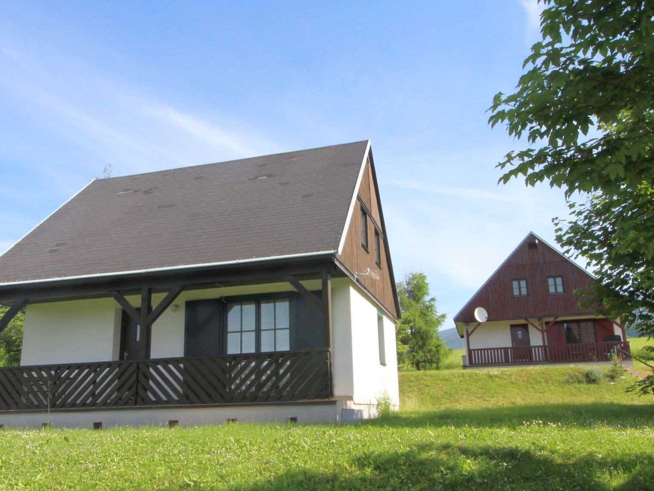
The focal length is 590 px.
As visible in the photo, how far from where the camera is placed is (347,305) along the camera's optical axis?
12.5 meters

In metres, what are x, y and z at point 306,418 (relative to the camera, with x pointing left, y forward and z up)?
(0.38, 10.80, -3.19)

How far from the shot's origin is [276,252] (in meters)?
11.4

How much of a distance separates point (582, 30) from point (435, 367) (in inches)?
1377

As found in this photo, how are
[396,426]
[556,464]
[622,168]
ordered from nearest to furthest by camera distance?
[622,168] < [556,464] < [396,426]

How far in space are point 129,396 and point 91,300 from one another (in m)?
3.06

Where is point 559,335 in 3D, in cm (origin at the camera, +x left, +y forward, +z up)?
(-1270, 3197, -492)

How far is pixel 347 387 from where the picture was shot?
12201 mm

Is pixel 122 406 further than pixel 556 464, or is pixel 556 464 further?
pixel 122 406

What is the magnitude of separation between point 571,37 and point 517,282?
28606 millimetres

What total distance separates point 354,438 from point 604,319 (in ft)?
90.6

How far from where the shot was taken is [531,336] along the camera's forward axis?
32667mm

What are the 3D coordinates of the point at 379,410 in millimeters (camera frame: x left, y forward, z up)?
(-1209, 13589, -3832)

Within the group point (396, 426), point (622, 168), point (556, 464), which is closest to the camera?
point (622, 168)

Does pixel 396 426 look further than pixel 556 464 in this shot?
Yes

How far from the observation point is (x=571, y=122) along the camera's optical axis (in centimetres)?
520

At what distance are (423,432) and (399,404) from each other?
10.5 metres

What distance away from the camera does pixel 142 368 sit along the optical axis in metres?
12.0

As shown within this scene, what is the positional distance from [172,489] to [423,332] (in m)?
34.5

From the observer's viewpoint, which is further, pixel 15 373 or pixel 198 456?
pixel 15 373

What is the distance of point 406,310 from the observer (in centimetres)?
3992

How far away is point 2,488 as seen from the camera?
19.8 feet

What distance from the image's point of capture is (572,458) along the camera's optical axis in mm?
5999
